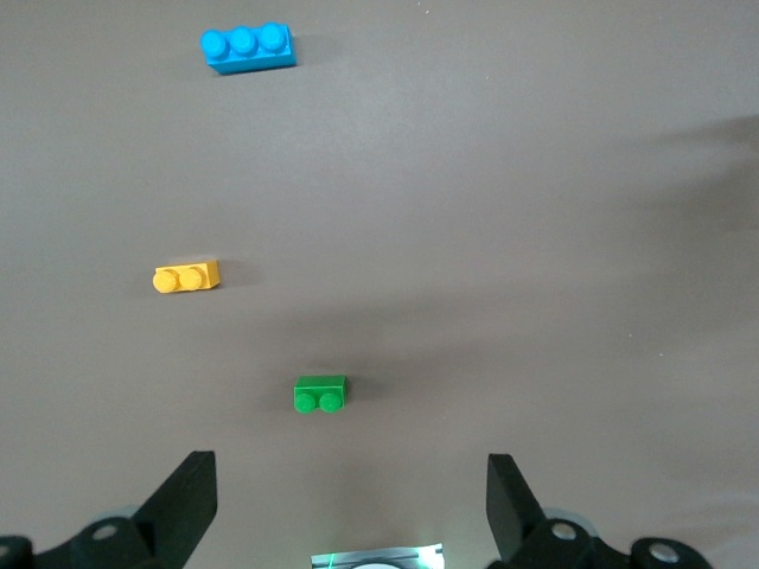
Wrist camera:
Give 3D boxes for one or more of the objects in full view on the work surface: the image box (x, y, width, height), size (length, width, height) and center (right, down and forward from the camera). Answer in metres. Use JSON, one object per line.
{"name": "blue toy brick", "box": [200, 23, 96, 52], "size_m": [0.093, 0.039, 0.050], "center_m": [-0.143, -0.263, 0.519]}
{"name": "yellow toy brick", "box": [153, 260, 68, 34], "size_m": [0.061, 0.031, 0.055], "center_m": [-0.231, -0.011, 0.563]}
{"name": "green toy brick", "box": [294, 376, 52, 38], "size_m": [0.063, 0.031, 0.054], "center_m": [-0.074, 0.138, 0.593]}

